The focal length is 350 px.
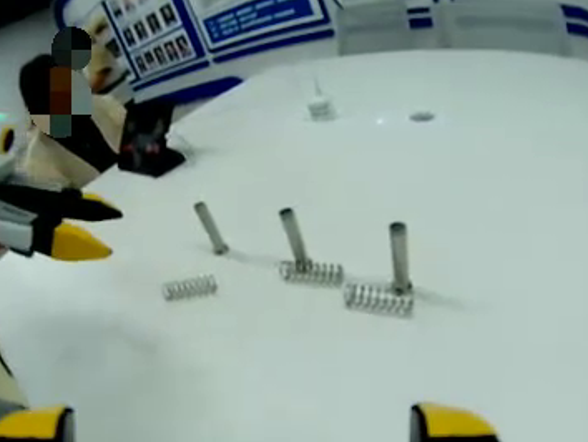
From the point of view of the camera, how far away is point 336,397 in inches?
7.45

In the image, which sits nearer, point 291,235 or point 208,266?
point 291,235

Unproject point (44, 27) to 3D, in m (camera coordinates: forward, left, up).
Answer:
(3.288, 3.220, 2.757)

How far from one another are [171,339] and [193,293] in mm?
52

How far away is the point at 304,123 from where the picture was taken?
587mm

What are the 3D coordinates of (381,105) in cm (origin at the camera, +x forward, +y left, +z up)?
(57.3, -15.5, 20.0)

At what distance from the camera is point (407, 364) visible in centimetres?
19.5

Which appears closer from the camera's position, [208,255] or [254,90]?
[208,255]

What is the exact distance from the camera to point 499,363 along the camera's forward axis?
0.573ft

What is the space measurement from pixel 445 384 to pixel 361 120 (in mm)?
441

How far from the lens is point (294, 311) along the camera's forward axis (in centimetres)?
25.6

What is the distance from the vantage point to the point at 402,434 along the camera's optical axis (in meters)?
0.159

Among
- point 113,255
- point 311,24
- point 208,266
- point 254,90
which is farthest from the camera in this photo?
point 311,24

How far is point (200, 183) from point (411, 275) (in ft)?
1.155

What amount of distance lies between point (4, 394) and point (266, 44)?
283.3 centimetres

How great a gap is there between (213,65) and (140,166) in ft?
8.203

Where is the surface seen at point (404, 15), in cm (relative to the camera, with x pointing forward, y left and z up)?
(163.1, -64.7, 113.3)

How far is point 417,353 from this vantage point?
0.654ft

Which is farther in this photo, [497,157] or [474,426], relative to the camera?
[497,157]

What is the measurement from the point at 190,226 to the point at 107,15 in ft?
12.525

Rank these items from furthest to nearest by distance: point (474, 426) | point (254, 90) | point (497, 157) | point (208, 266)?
point (254, 90) > point (497, 157) > point (208, 266) > point (474, 426)

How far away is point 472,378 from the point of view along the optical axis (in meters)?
0.173

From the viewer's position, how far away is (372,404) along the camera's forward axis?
0.180 m
